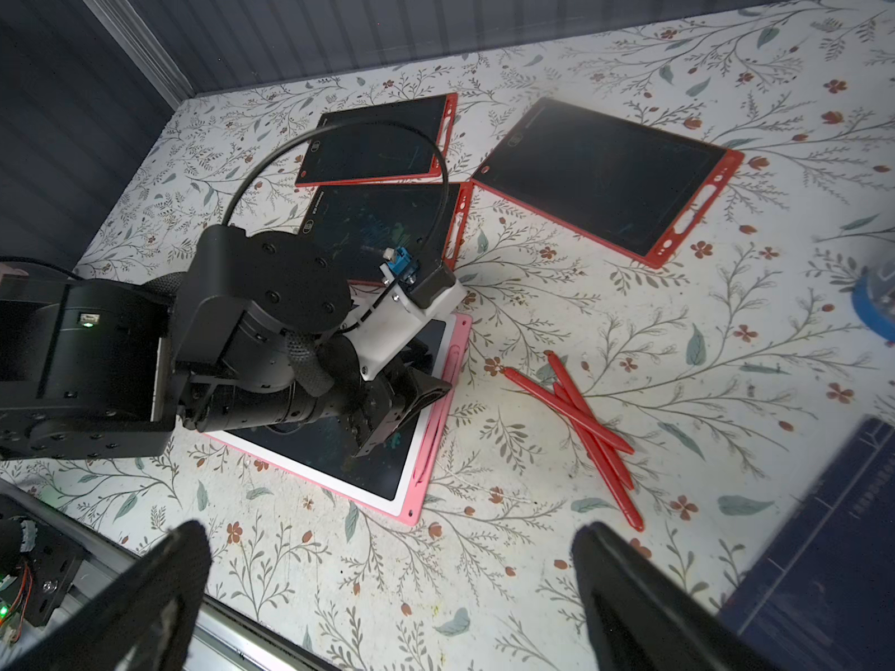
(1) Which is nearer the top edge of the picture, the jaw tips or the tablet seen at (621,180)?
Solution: the tablet seen at (621,180)
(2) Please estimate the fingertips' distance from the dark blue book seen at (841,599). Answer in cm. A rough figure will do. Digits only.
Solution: 30
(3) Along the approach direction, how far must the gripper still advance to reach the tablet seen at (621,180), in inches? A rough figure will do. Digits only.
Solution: 14
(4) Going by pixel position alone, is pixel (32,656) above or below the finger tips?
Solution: below
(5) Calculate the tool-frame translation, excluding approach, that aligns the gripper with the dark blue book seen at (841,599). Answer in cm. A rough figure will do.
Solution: right: 25, down: 14
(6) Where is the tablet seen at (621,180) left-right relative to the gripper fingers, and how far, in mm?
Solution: right: 226
